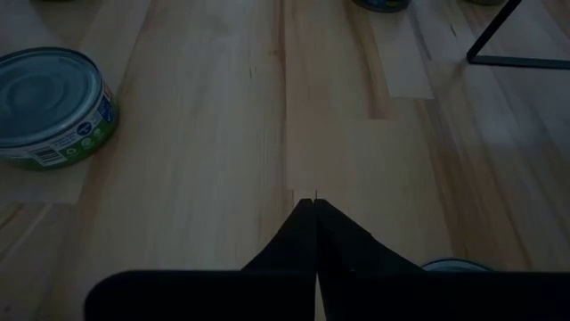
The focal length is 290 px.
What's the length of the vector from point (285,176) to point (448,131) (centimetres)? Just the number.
14.3
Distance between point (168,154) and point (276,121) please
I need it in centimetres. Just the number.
8.4
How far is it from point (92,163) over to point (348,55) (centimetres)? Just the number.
23.2
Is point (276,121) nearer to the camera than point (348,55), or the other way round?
point (276,121)
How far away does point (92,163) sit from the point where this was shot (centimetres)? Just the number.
20.0
